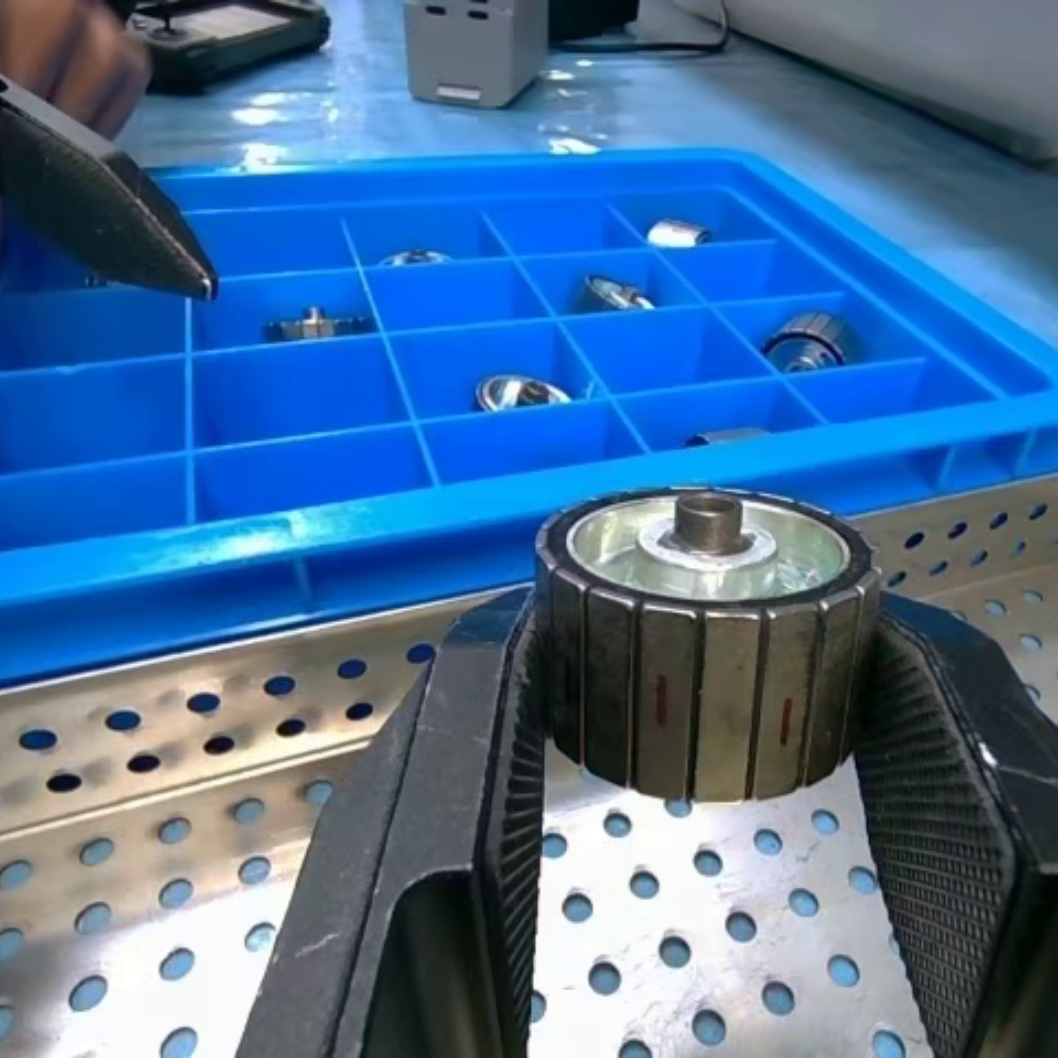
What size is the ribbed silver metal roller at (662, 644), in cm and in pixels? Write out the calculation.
Real size ≈ 3.2 cm
Opposite edges: (545, 644), (869, 644)
Size in the image = 869 - 545 = 324 px
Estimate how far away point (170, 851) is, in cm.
16.6
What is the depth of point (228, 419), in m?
0.245
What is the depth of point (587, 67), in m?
0.758
